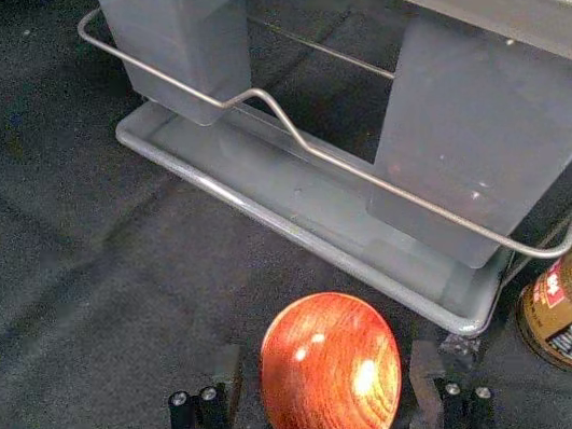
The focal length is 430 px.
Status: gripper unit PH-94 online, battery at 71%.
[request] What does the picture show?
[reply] A shiny, reddish-orange rounded object sits between gripper fingers, in front of a grey rack with a wire rail on a dark cloth.
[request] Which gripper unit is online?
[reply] PH-94
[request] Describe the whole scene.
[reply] A grey rack with two translucent grey containers and a metal wire rail stands on a dark cloth. In front of it, a glossy reddish-orange object with a wood-like grain lies between two gripper fingers. Part of a gold-brown can with a red label is visible at the right edge.
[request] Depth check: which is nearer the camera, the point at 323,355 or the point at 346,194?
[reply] The point at 323,355 is closer to the camera.
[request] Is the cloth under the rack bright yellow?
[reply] No, it's black or very dark.
